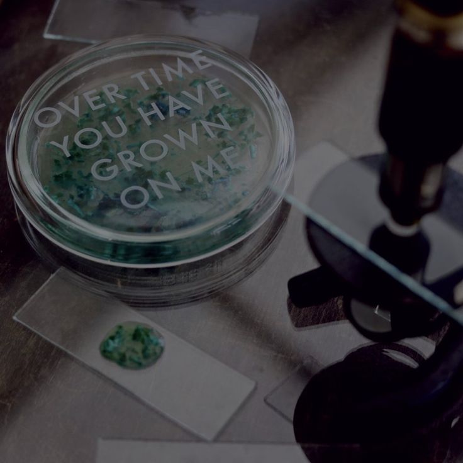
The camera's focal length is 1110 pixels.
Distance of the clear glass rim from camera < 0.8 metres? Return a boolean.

true

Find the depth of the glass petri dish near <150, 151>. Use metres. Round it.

Its depth is about 0.36 metres.

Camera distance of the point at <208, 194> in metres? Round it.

That's 0.35 metres.

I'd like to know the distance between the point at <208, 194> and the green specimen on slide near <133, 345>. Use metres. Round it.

It's about 0.05 metres.

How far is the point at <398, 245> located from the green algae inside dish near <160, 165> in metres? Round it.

About 0.08 metres, straight-line.

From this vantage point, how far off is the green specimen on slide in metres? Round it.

It's about 0.34 metres away.

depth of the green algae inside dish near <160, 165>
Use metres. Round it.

Estimated at 0.36 metres.

